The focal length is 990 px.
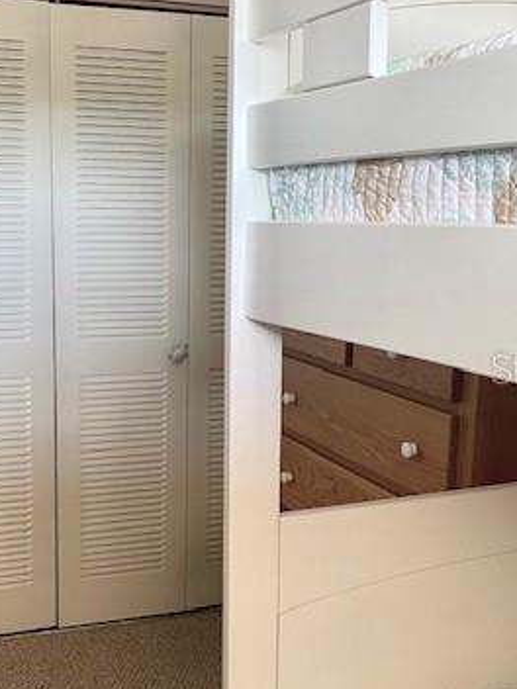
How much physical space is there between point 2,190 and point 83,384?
1.94ft

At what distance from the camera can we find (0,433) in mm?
2758

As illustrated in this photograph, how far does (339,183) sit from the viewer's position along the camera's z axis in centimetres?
120

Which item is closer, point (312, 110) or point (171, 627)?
point (312, 110)

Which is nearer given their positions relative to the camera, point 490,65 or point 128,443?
point 490,65

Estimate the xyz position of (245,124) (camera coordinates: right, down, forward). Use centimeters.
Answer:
(-2, -31, 138)

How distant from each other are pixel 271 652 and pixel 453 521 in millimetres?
361

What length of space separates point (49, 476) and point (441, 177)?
2.06 metres

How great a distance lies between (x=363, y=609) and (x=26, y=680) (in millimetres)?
1414

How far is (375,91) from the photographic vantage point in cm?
109

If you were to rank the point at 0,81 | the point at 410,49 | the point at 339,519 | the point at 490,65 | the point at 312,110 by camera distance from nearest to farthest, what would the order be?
the point at 490,65 → the point at 312,110 → the point at 339,519 → the point at 410,49 → the point at 0,81

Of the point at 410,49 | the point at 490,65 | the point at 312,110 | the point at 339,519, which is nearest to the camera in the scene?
the point at 490,65

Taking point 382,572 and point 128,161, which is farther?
point 128,161

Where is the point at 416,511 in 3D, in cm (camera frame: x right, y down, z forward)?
(24, 26, 154)

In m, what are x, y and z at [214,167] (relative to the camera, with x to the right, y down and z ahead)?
(-0.13, -0.52, 2.91)

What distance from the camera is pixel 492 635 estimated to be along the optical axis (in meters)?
1.62

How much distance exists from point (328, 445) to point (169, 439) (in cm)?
105

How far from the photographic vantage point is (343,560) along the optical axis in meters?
1.49

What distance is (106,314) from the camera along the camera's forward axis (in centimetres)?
283

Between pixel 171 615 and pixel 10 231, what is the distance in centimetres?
127

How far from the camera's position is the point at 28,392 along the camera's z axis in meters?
2.77

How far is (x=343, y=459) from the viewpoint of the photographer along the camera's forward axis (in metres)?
1.99

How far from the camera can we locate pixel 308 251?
125 cm
